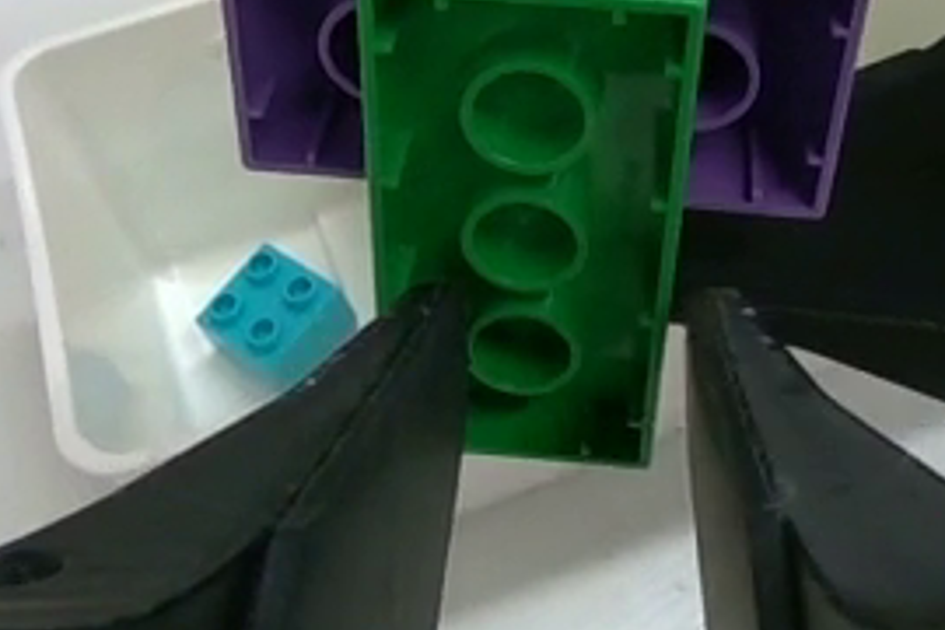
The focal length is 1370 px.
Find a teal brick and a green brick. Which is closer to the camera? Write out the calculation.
Teal brick: pixel (274, 313), depth: about 39.3 cm
Green brick: pixel (526, 183), depth: about 13.9 cm
Depths: 13.9 < 39.3
Closer: green brick
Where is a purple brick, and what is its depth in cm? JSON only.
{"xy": [764, 50], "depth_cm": 14.7}
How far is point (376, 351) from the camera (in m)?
0.119
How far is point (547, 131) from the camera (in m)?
0.136
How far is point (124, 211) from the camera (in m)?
0.411
